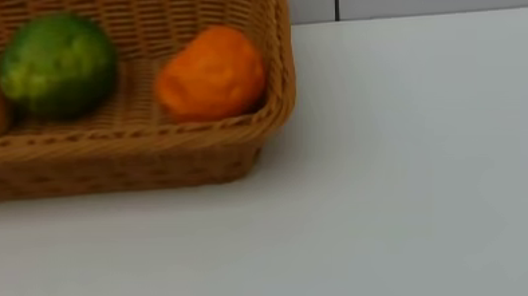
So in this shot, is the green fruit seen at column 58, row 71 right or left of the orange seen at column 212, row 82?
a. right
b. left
b

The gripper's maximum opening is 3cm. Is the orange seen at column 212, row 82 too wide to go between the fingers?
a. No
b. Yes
b

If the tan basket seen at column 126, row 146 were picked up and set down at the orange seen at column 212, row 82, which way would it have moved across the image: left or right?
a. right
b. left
a

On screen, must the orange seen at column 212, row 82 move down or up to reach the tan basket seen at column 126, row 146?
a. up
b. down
b

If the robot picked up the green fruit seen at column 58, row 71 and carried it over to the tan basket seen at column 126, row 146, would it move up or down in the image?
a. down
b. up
a

